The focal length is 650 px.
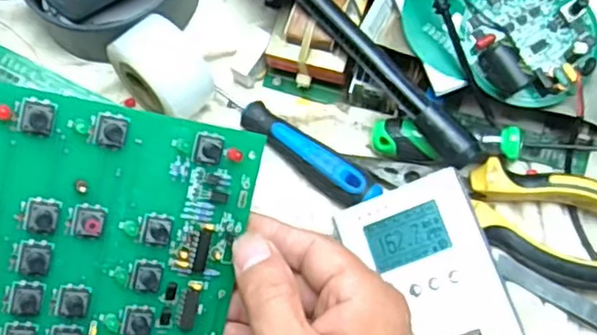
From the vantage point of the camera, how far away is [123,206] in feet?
0.926

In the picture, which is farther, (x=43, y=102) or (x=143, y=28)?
(x=143, y=28)

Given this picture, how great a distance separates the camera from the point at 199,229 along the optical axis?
11.76 inches

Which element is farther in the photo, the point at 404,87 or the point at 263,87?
the point at 263,87

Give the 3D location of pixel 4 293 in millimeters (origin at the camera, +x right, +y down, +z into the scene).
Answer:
(-122, 52, 266)

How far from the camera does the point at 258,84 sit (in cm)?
40.4

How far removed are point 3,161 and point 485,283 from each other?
0.220 meters

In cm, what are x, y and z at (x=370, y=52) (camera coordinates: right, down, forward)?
(3.8, -6.1, 35.0)

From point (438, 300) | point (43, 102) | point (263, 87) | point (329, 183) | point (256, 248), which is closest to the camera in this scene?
point (43, 102)

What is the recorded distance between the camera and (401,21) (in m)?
0.363

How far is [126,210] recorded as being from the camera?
28.3 centimetres

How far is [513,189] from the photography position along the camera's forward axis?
34.3cm

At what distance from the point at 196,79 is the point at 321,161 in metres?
0.085

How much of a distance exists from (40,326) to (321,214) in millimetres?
159

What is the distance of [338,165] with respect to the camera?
0.360 m

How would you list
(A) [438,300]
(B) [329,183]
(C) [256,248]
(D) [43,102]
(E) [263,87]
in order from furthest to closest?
1. (E) [263,87]
2. (B) [329,183]
3. (A) [438,300]
4. (C) [256,248]
5. (D) [43,102]

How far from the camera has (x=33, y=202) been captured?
265 millimetres

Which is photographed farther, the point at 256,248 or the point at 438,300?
the point at 438,300

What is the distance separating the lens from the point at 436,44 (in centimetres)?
35.8

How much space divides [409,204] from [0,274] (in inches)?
7.62

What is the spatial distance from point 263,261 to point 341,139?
4.85 inches

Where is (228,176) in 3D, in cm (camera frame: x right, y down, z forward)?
(-3.2, 0.4, 30.0)

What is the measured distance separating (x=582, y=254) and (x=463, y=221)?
7.8cm
